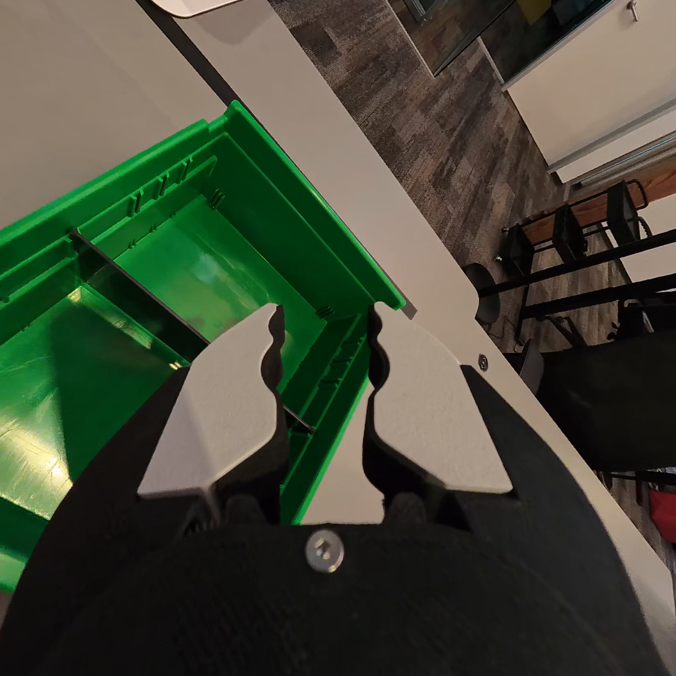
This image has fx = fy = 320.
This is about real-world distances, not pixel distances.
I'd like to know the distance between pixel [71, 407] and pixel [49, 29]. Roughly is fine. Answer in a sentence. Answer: Measured in 3D, the distance from pixel [71, 407] to pixel [49, 29] is 30 centimetres.
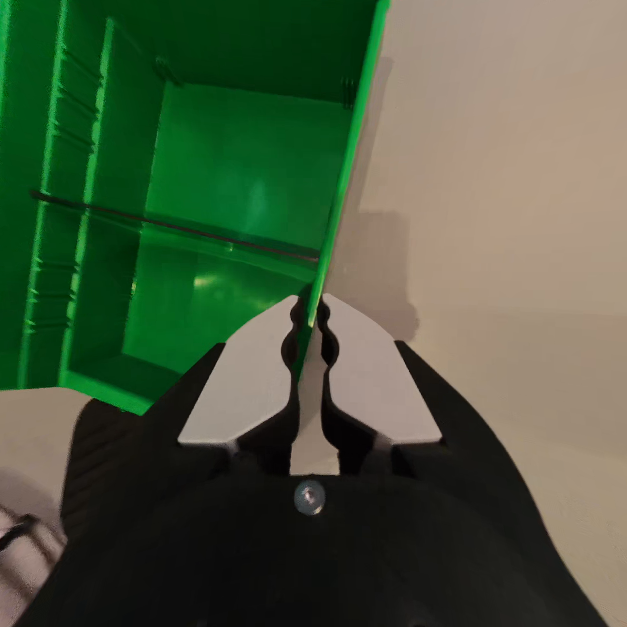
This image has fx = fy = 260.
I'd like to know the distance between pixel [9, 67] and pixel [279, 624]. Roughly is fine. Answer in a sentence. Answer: Measured in 3D, the distance from pixel [9, 67] to pixel [279, 624] is 27 centimetres.
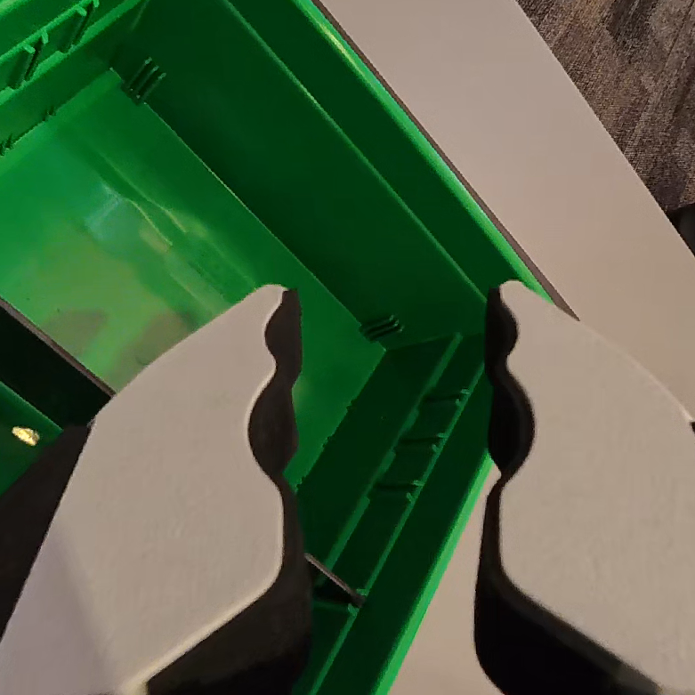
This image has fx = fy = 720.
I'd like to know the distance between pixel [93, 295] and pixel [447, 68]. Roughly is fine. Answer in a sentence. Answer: Measured in 3D, the distance from pixel [93, 295] to pixel [447, 68] is 27 centimetres.
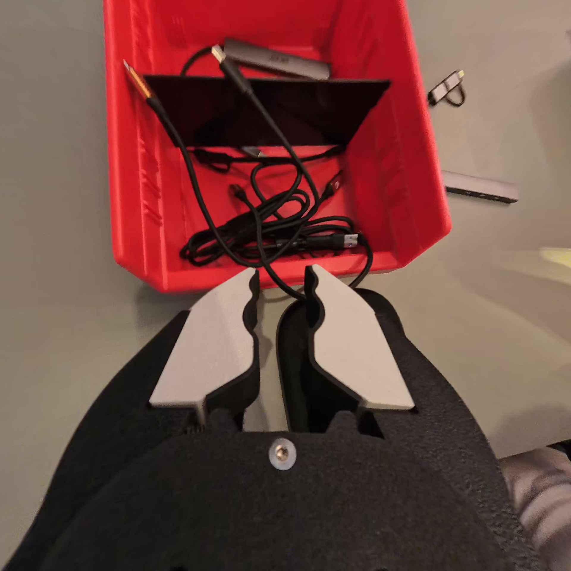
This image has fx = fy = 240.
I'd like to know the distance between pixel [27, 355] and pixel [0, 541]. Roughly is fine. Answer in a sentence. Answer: Measured in 3D, the distance from pixel [27, 355] to pixel [0, 541] is 15 centimetres.
